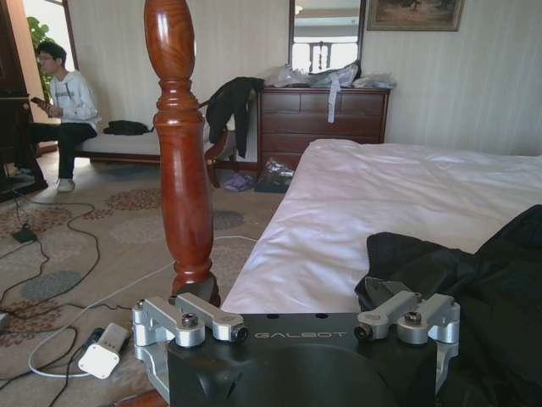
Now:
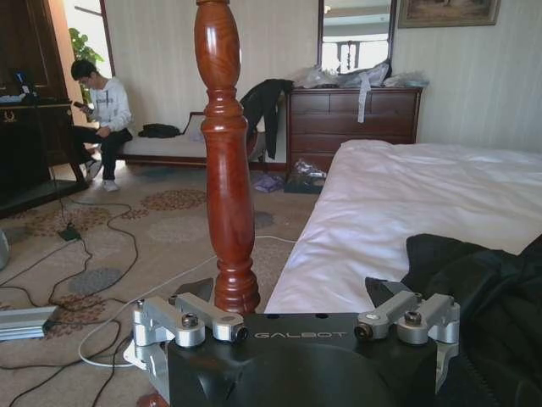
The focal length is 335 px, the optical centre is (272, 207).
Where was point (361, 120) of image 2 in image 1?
[331, 120]
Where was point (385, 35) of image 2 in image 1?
[355, 37]
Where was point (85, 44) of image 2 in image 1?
[46, 35]
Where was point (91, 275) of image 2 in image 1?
[47, 279]
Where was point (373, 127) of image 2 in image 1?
[342, 127]
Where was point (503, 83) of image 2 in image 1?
[465, 87]
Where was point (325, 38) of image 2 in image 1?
[297, 38]
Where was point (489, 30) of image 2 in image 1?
[452, 36]
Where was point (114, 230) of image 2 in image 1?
[75, 231]
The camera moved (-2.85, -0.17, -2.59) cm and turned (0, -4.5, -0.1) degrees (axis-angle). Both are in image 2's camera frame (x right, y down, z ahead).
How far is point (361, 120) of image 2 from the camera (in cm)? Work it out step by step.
Same point in image 1: (331, 120)
Lens distortion: small
Without the rotation = (331, 120) rotated by (0, 4.5, 0.1) degrees = (359, 119)
Shift in x = 359 - 361 = -2 px, too small to triangulate
Depth ≈ 293.2 cm
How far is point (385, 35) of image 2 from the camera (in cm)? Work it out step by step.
Same point in image 1: (355, 37)
Lens distortion: small
Without the rotation = (355, 37) rotated by (0, 4.5, 0.1) degrees = (384, 33)
Shift in y = 33 - 35 = -2 px, too small to triangulate
Depth ≈ 308.0 cm
